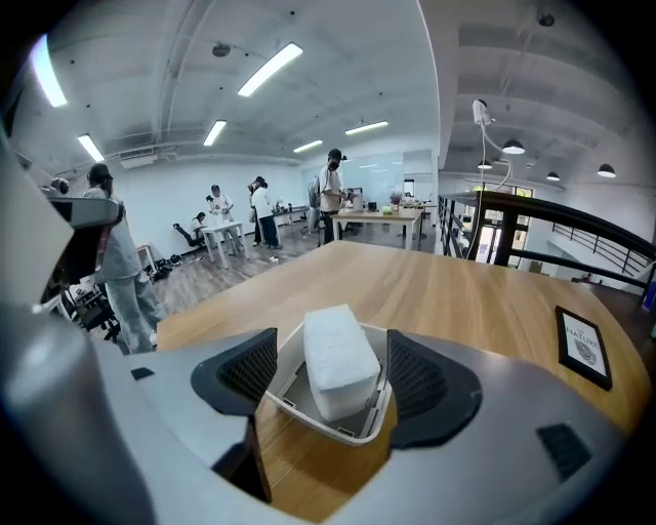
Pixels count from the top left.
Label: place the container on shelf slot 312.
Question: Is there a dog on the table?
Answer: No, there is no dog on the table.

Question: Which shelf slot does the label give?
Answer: The label gives shelf slot 312.

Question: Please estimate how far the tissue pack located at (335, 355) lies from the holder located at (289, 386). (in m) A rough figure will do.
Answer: 0.1

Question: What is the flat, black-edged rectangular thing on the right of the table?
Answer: A framed sign

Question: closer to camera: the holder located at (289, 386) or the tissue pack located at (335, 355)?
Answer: tissue pack

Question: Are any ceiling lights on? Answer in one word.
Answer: Yes

